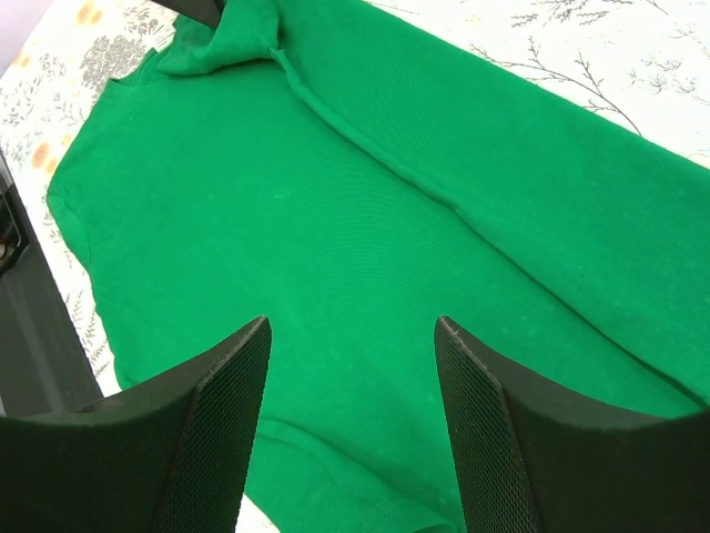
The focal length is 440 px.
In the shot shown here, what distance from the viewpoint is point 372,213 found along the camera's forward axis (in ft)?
0.982

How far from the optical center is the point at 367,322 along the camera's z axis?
0.281m

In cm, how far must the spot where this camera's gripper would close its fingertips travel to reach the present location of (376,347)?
12.8

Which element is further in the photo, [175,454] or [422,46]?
[422,46]

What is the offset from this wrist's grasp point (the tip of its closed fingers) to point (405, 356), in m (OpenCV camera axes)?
(0.032, 0.032, 0.114)

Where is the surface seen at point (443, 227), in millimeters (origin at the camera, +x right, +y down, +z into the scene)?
(55, -28, 273)

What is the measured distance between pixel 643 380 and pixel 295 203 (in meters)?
0.246

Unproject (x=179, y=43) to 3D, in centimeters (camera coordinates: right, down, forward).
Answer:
(-18.4, -23.8, 45.1)

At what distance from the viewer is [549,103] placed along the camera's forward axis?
26.0cm

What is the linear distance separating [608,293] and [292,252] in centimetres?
20.5

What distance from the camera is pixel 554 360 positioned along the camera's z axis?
0.225 metres

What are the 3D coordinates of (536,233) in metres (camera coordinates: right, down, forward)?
(0.102, -0.021, 0.244)

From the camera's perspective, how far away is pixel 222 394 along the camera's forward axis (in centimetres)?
9.7

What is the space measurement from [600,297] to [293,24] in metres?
0.331

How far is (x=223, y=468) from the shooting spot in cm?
9.8

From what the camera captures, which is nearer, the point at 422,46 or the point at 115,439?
the point at 115,439

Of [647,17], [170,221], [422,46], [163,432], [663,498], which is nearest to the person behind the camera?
[663,498]

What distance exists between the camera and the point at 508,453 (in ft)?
0.255

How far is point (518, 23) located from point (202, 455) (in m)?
0.318

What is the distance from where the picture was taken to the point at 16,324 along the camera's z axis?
1.567 feet

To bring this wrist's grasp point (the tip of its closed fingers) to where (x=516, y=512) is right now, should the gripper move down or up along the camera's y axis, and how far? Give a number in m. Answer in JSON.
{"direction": "down", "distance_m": 0.023}

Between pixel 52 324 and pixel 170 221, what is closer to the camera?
pixel 170 221

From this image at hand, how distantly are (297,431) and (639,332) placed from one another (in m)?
0.199

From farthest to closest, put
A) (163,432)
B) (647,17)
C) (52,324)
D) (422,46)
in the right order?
(52,324)
(422,46)
(647,17)
(163,432)

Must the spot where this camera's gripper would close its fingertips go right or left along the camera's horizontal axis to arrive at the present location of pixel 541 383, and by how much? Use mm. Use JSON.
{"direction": "right", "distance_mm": 40}

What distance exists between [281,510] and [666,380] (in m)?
0.223

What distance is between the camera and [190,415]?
7.9cm
